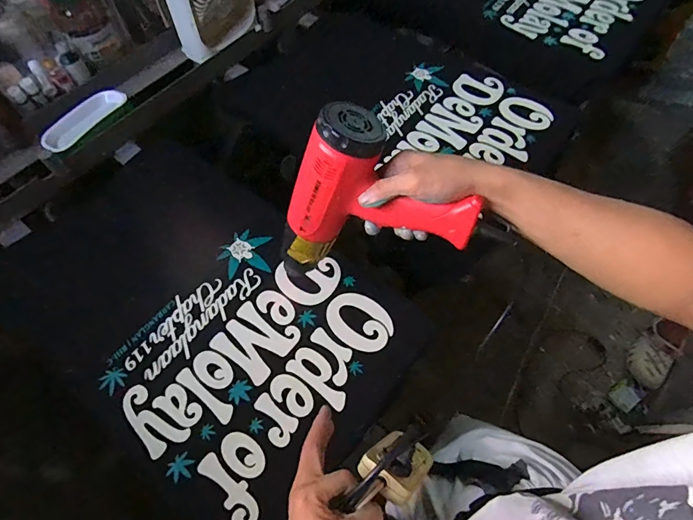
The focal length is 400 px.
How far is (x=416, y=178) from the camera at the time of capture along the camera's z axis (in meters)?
0.39

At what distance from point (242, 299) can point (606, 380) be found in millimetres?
1413

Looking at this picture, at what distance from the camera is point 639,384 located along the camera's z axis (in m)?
1.42

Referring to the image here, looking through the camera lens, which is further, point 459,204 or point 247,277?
point 247,277

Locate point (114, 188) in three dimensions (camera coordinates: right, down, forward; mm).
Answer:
(-474, -146, 825)

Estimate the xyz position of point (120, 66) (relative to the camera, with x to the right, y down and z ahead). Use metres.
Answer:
(-0.511, -0.439, 0.914)

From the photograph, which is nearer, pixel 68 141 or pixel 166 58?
pixel 68 141

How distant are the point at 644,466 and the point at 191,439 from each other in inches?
19.70

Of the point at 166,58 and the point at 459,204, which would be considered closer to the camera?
the point at 459,204

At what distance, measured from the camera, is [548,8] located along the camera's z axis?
0.98m

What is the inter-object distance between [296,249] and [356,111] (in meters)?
0.19

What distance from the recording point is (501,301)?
5.145 ft

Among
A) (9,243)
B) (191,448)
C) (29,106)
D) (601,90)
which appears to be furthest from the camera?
(601,90)

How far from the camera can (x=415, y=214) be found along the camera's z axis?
1.362ft

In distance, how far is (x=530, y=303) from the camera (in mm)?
1563

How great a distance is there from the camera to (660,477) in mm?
294

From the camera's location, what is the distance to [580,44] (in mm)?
909

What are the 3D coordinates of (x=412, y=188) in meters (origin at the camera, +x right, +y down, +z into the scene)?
(0.063, -0.069, 0.389)

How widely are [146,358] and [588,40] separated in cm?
110.2

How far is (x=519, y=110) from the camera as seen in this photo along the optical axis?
0.81 meters

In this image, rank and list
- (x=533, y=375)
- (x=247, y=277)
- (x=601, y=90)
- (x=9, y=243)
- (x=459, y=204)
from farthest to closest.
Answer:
(x=533, y=375), (x=601, y=90), (x=9, y=243), (x=247, y=277), (x=459, y=204)

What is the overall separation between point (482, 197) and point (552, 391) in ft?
4.49

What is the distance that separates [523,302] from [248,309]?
126.8 centimetres
